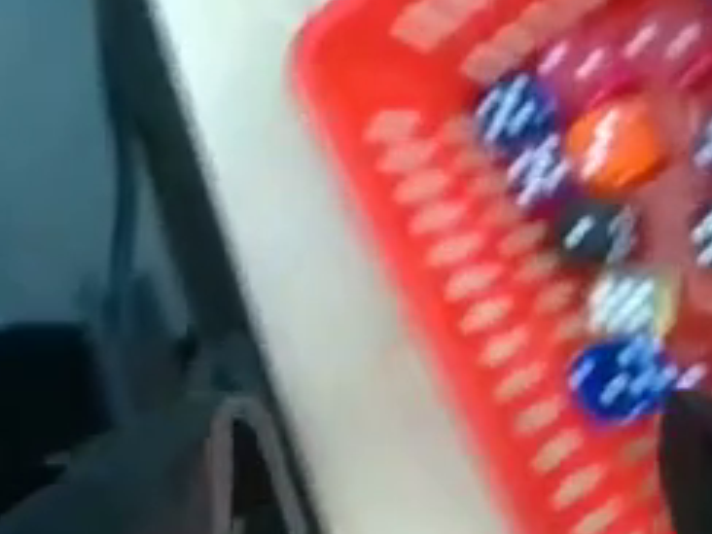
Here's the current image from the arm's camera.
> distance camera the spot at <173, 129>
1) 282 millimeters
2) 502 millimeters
1
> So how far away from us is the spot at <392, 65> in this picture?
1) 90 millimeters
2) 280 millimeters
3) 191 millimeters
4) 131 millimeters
3
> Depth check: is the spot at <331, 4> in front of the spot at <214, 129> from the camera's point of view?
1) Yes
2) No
1
